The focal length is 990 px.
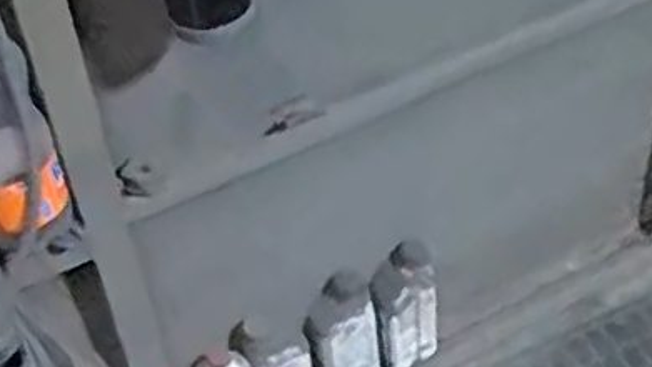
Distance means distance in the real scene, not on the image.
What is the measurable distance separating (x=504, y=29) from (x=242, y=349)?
547 millimetres

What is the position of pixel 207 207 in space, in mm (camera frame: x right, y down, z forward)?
(-141, 29, 1172)

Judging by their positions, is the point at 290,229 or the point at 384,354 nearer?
the point at 290,229

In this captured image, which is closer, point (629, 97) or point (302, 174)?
point (302, 174)

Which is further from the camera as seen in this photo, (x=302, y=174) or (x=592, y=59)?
(x=592, y=59)

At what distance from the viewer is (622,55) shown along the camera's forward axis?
1.370 m

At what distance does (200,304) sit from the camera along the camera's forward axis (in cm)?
129.0

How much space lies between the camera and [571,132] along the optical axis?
56.28 inches

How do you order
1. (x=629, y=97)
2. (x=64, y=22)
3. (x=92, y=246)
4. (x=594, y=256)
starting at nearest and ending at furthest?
(x=64, y=22)
(x=92, y=246)
(x=629, y=97)
(x=594, y=256)

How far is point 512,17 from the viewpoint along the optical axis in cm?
123.9

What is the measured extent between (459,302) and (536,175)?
228 mm

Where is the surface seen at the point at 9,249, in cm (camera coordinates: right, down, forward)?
(-32.2, 6.7, 98.9)

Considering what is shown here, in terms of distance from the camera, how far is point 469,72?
1.257 meters

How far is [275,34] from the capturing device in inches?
42.85

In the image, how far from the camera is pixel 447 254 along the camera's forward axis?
4.865 feet

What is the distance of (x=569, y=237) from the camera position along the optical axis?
1.560 m

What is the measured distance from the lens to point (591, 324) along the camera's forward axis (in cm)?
151.9

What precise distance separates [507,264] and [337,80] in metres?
0.515

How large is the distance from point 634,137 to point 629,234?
19.0 centimetres

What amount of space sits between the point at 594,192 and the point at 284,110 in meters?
0.612

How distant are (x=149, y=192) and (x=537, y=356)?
26.82 inches

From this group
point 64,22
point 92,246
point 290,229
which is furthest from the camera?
point 290,229

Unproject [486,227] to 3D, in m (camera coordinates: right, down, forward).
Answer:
(0.237, 0.065, 1.486)
